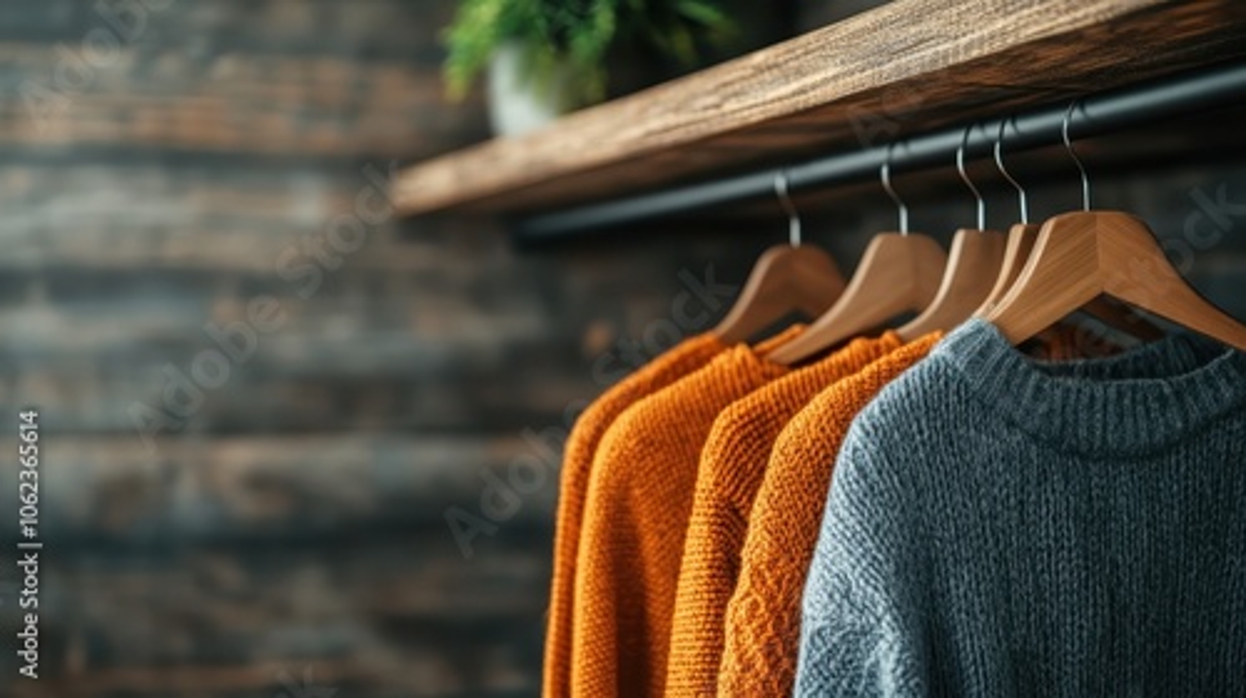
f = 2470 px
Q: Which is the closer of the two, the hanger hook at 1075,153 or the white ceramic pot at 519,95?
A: The hanger hook, it seems.
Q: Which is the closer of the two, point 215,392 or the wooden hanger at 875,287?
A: The wooden hanger at 875,287, it seems.
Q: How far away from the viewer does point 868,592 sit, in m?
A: 2.029m from the camera.
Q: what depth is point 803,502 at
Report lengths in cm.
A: Point 803,502 sits about 212.5cm away.
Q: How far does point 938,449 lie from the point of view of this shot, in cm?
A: Point 938,449 sits about 207.8cm away.
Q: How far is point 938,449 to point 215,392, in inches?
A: I get 49.2in.
